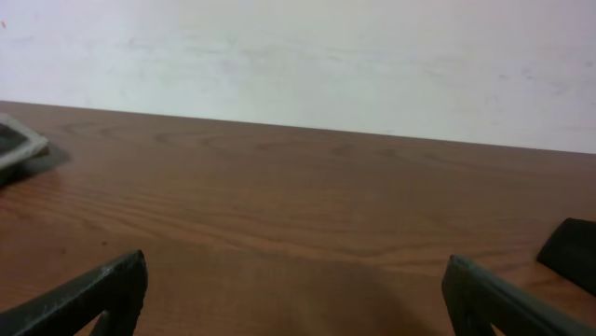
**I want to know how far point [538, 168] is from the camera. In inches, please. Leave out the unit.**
20.3

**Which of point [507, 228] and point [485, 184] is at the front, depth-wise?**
point [507, 228]

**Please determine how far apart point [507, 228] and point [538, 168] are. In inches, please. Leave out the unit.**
8.6

